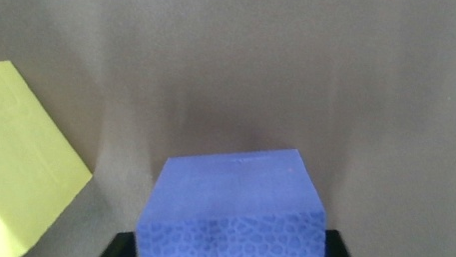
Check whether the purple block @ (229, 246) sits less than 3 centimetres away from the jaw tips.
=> no
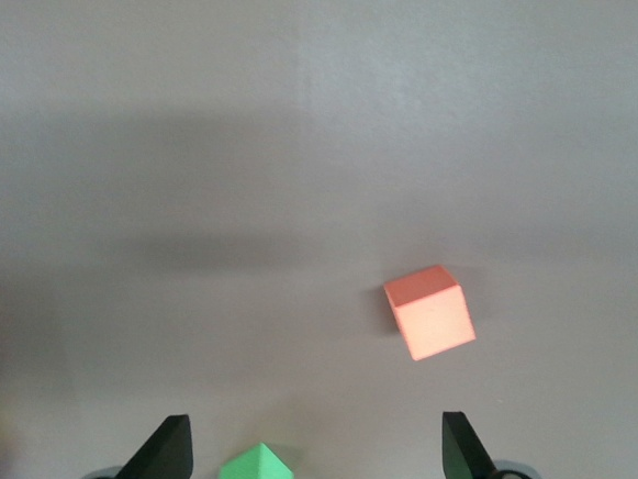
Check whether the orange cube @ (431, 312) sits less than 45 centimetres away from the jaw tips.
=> yes
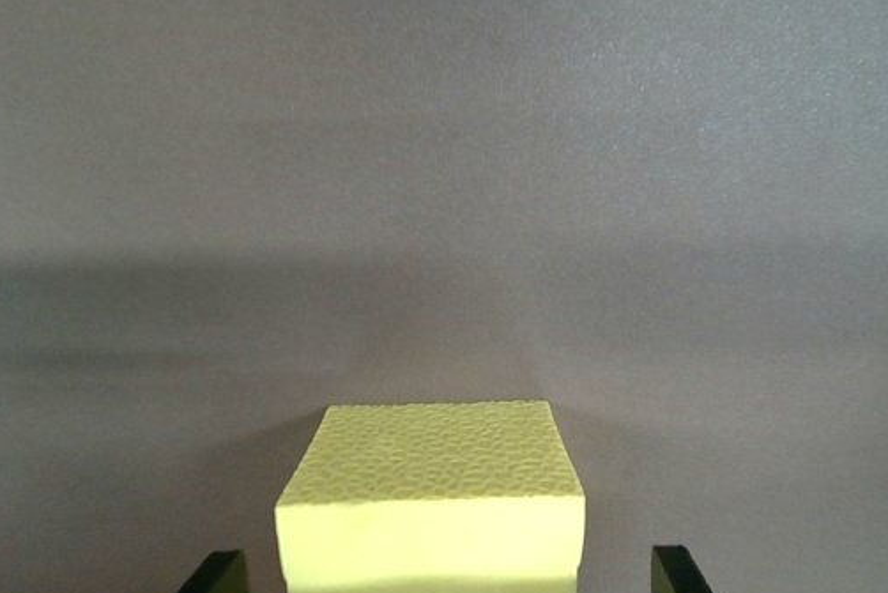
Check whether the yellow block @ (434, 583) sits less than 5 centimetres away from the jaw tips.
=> yes
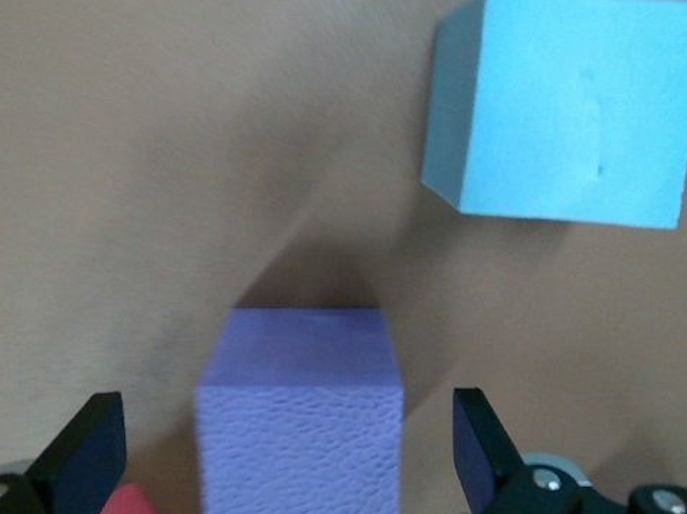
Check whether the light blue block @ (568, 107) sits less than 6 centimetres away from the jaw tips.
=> no
